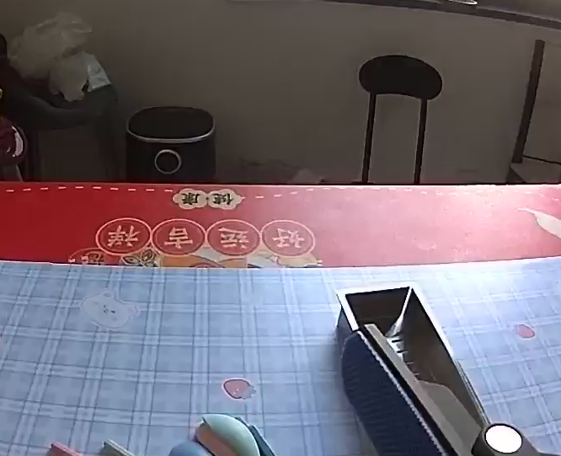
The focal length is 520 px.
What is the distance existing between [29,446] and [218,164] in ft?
3.991

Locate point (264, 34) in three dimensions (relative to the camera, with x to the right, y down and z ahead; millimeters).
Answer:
(-28, -525, 1356)

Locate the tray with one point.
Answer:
[408,346]

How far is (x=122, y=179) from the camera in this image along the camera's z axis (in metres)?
1.456

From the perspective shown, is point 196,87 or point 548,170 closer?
point 196,87

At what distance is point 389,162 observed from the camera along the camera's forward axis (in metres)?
1.576

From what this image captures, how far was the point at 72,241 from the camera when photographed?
635mm

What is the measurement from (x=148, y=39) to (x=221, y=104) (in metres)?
0.279

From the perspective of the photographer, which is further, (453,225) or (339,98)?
(339,98)

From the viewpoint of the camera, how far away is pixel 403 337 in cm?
55.6

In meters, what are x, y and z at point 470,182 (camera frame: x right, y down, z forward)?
(0.671, -0.140, 1.722)

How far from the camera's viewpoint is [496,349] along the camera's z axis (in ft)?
1.799

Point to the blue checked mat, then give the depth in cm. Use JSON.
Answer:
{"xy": [131, 346], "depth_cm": 50.5}

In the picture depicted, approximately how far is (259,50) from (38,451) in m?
1.219

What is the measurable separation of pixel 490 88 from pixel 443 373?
4.284ft

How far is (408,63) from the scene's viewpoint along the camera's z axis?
1.381 m

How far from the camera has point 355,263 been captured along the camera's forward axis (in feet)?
2.176

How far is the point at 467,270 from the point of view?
66.8 cm

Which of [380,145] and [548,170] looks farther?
[548,170]
